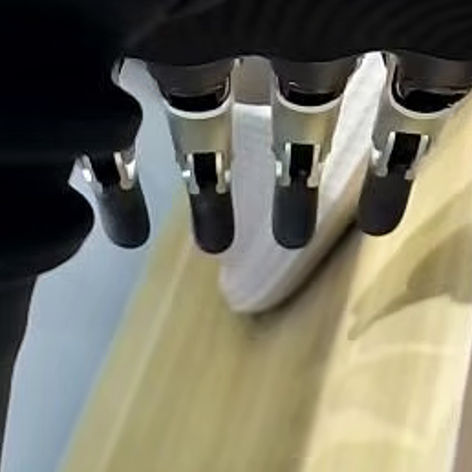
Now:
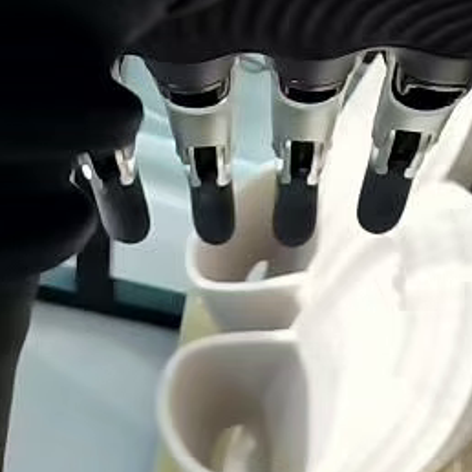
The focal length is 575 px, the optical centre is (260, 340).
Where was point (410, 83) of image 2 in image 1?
on the gripper
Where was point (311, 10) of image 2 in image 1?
on the gripper
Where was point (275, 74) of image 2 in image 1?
on the gripper
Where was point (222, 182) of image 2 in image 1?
on the gripper
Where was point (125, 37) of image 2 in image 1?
on the gripper
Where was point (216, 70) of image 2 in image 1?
on the gripper
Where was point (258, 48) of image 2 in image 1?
on the gripper
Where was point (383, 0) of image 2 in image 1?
on the gripper
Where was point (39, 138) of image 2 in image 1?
on the gripper
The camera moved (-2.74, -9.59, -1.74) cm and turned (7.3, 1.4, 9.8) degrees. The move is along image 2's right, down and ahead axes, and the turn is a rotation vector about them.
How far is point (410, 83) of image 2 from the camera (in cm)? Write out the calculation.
Match in image 1: it moves with the camera, so can't triangulate
Depth ≈ 11.2 cm
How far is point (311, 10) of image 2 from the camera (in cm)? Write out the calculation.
Match in image 1: it moves with the camera, so can't triangulate
Depth ≈ 7.5 cm
